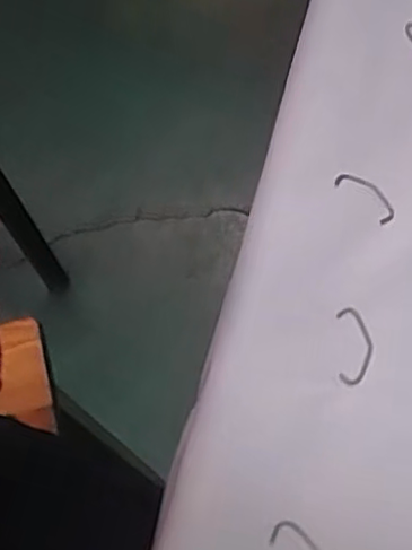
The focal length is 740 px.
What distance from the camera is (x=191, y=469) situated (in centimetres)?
37.3

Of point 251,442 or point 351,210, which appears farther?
point 351,210

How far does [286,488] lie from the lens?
36.3cm

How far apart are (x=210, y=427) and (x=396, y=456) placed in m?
0.10

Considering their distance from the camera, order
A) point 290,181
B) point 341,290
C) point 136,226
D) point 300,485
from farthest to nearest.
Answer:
point 136,226 → point 290,181 → point 341,290 → point 300,485

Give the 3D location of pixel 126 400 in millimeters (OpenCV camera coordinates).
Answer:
(-133, 216, 1297)

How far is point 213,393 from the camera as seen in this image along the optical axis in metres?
0.39

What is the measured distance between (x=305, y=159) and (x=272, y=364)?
139mm

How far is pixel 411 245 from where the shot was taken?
43.3cm

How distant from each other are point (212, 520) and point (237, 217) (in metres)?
1.03

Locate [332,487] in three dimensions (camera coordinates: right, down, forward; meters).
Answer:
(0.063, 0.105, 0.360)

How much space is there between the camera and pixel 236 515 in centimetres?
36.0

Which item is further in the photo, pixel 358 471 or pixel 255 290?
pixel 255 290

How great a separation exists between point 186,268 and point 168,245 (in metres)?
0.06

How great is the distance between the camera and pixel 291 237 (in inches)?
17.14

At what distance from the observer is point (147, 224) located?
1.38 metres

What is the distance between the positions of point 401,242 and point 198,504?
0.631ft

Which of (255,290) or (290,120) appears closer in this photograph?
(255,290)

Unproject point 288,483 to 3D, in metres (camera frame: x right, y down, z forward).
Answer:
(0.041, 0.104, 0.364)

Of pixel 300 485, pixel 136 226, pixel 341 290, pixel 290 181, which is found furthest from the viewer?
pixel 136 226

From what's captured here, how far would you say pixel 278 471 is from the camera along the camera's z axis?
1.208ft

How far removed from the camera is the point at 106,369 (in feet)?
4.32

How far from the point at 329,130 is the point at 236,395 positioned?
186 millimetres
